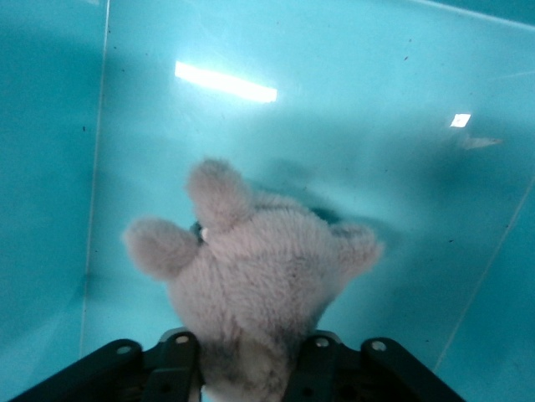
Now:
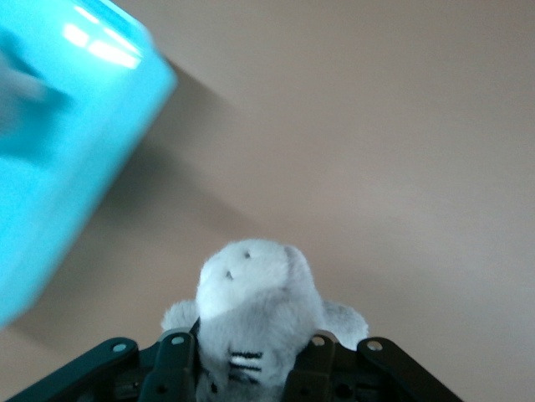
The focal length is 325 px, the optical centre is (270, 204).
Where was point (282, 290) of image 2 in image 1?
moved
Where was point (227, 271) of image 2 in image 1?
moved
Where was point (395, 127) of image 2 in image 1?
out of view
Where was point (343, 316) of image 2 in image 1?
moved
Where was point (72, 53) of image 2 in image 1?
[356, 91]
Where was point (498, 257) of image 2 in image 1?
out of view
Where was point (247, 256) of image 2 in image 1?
moved
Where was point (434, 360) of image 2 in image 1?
out of view
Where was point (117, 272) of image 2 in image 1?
out of view
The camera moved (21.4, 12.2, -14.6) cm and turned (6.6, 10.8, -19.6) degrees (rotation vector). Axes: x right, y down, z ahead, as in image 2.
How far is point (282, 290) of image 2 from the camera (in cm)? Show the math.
Match in image 1: it moved, so can't triangulate
Estimated depth: about 11.5 cm
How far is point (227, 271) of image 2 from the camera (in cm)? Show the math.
Match in image 1: it moved, so can't triangulate
Estimated depth: about 12.2 cm
